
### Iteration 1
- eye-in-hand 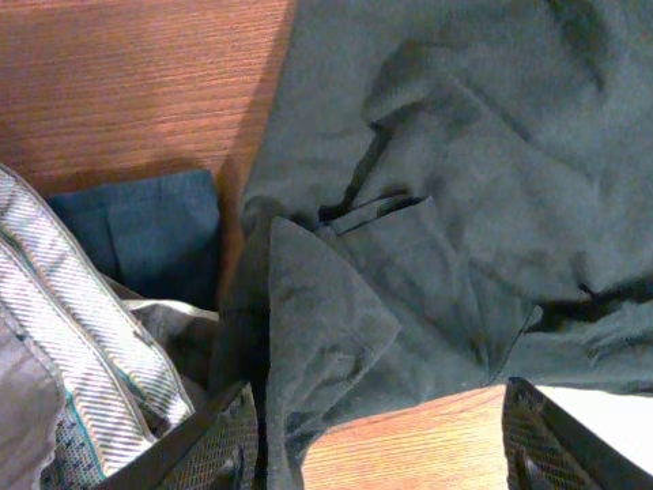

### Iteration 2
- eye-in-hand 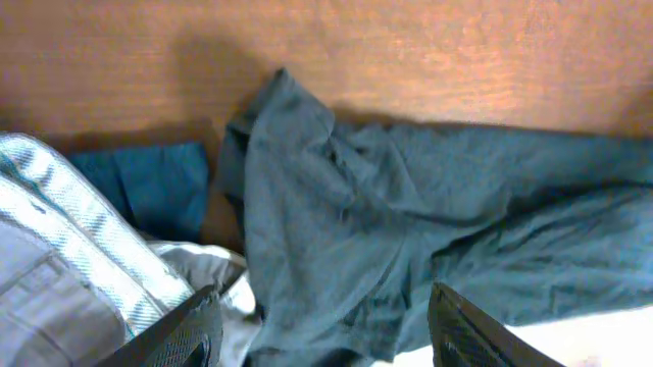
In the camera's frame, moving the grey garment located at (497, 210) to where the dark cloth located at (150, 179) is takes 0.30 m left, 0.03 m up and 0.10 m back.
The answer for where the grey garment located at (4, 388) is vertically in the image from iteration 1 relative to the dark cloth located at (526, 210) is down.
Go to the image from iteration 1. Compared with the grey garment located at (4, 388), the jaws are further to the right in the image.
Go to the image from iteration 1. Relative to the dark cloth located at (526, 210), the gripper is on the left.
